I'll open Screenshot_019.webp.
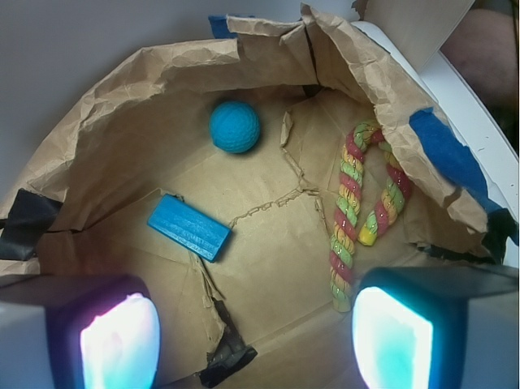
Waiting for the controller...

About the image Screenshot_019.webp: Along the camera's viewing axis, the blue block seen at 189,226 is 211 mm out.
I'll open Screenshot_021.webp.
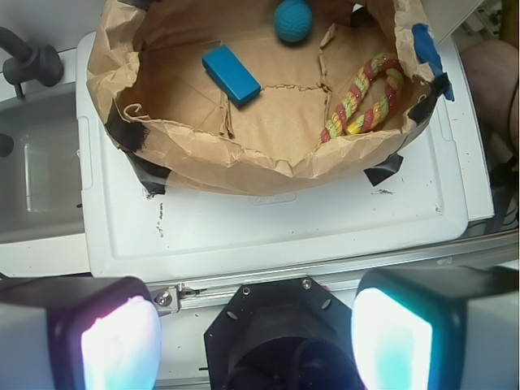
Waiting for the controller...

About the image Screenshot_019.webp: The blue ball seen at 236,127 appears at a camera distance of 202 mm.
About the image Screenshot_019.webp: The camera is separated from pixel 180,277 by 224 mm.
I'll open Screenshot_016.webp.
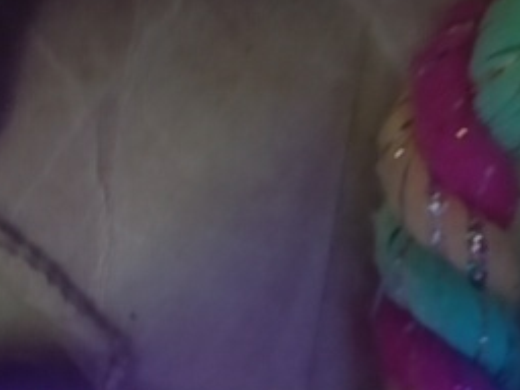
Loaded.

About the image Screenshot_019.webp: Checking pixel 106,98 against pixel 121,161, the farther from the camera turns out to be pixel 121,161.
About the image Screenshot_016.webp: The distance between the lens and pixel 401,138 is 80 mm.
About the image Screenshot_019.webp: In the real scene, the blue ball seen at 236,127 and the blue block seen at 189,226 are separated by 85 mm, point to point.
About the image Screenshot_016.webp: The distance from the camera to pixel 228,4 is 82 mm.
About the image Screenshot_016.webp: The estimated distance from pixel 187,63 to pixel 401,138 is 27 mm.
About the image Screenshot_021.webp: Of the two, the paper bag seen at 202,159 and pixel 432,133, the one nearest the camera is the paper bag seen at 202,159.
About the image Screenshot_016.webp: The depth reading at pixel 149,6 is 80 mm.
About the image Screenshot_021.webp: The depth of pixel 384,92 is 274 mm.
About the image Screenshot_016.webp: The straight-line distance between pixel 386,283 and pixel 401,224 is 7 mm.
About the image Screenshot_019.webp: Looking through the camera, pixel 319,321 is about 204 mm away.
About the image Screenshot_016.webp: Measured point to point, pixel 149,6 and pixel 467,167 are 42 mm apart.
